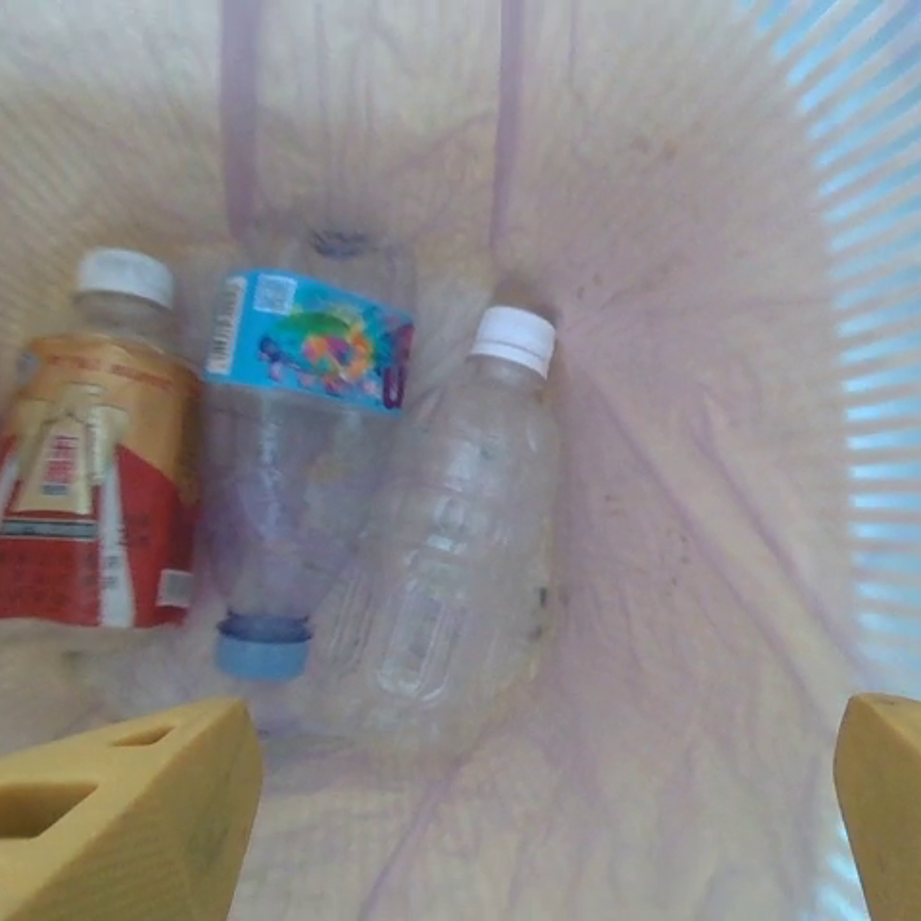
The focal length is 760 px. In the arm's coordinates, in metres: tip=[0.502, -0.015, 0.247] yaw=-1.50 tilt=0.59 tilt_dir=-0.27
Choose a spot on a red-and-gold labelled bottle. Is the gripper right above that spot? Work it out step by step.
Red-and-gold labelled bottle: at (83, 482)
Where the gripper would land: (429, 592)
Gap right in the image ~ -0.109 m
Gap up in the image ~ 0.041 m
Image right, in the arm's axes = (cos(yaw), sin(yaw)) = (cos(-1.50), sin(-1.50)) = (0.071, -0.997)
Image up, in the arm's axes = (-sin(yaw), cos(yaw)) = (0.997, 0.071)
Move = gap right * image right + gap up * image up = -0.109 * (0.071, -0.997) + 0.041 * (0.997, 0.071) = (0.033, 0.112) m
Goal = tip + move = (0.502, -0.015) + (0.033, 0.112) = (0.535, 0.097) m
Length of the move = sqrt(0.033**2 + 0.112**2) = 0.117 m
Lined up (within 0.02 m)? 0.117 >= 0.02, so no
